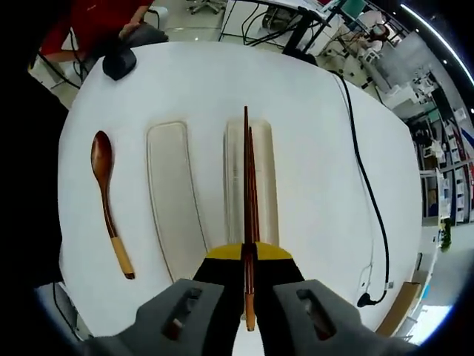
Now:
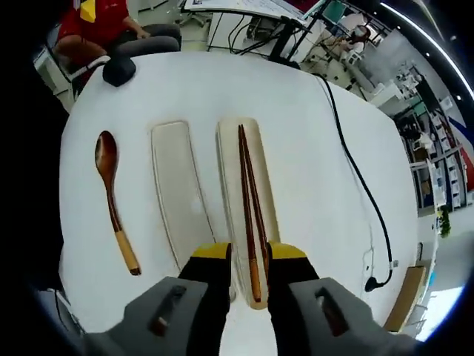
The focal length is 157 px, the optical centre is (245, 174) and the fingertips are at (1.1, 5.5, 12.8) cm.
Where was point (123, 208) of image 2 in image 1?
[118, 213]
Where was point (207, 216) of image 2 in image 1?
[199, 223]
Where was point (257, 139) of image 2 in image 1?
[267, 142]
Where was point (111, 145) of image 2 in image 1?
[106, 147]
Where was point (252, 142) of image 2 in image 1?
[261, 146]
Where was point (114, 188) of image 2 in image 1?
[109, 192]
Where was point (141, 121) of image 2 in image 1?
[138, 119]
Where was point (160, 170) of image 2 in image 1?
[154, 174]
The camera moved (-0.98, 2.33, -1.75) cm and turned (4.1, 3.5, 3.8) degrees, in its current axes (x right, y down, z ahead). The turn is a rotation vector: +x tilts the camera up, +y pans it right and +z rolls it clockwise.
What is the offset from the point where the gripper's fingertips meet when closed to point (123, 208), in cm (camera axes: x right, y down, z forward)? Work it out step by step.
Same point in image 1: (118, 213)
Lens distortion: too large to triangulate
Estimated depth ≈ 14.1 cm
Right of the camera ≈ -14.4 cm
Down from the camera ≈ 4.1 cm
Offset = (right, down, depth) − fingertips = (-14.4, 4.1, 14.1) − (1.1, 5.5, 12.8) = (-15.5, -1.4, 1.3) cm
Between the fingers? no
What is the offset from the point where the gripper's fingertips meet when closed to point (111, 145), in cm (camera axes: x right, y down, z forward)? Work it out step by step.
Same point in image 1: (106, 147)
Lens distortion: too large to triangulate
Estimated depth ≈ 14.4 cm
Right of the camera ≈ -17.1 cm
Down from the camera ≈ -3.6 cm
Offset = (right, down, depth) − fingertips = (-17.1, -3.6, 14.4) − (1.1, 5.5, 12.8) = (-18.2, -9.1, 1.6) cm
Between the fingers? no
